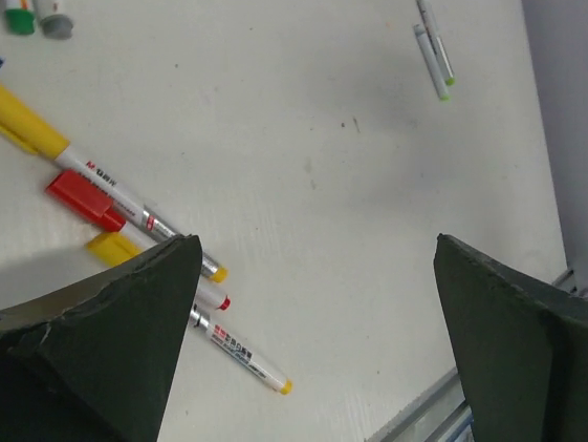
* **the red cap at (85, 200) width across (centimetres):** 1.4
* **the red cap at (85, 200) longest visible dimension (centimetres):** 3.4
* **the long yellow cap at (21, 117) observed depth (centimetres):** 16.5
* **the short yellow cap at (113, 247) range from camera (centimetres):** 18.3
